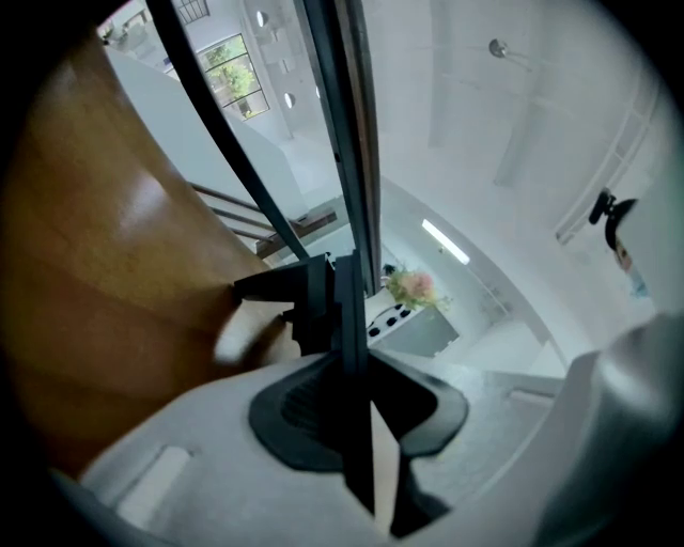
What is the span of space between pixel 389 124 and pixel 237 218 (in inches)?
145.38

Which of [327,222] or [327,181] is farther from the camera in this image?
[327,181]

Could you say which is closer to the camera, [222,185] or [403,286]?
[403,286]

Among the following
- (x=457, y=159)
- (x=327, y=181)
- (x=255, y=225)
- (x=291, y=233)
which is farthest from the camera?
(x=327, y=181)

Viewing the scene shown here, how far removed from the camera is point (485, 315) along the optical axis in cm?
305.4

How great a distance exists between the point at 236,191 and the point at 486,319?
198.40 inches

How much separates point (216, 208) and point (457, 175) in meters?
3.326

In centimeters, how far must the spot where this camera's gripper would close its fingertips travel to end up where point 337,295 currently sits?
4.1

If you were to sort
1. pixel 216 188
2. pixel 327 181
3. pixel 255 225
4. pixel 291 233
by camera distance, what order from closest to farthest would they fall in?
1. pixel 291 233
2. pixel 216 188
3. pixel 255 225
4. pixel 327 181

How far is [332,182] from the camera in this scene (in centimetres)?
309.5

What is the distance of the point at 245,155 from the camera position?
0.197 metres

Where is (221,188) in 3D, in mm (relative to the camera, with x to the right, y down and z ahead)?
(-1251, -829, 1238)

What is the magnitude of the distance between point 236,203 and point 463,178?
124.05 inches

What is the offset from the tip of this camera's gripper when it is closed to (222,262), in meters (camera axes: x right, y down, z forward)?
(-0.153, -0.066, 0.048)

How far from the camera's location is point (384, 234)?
417.7 cm

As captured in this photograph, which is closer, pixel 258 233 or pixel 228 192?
pixel 228 192

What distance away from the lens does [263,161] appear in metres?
1.299

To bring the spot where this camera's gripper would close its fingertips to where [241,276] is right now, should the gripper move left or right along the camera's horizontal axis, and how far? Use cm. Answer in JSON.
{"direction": "left", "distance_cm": 14.9}

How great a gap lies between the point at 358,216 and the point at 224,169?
5.218ft

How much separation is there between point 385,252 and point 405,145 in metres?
2.481

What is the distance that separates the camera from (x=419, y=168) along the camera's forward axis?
2307 millimetres

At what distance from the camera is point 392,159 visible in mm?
2548

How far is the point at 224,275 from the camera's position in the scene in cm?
15.5

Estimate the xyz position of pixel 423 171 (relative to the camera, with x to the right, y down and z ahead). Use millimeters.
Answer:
(1219, -1667, 2262)

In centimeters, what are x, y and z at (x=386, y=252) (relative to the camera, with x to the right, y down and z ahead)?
(95.7, -52.2, 409.4)

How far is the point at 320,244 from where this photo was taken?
13.734 feet

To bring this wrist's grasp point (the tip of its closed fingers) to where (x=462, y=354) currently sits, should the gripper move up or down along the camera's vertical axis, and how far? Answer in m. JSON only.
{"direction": "down", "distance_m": 1.706}
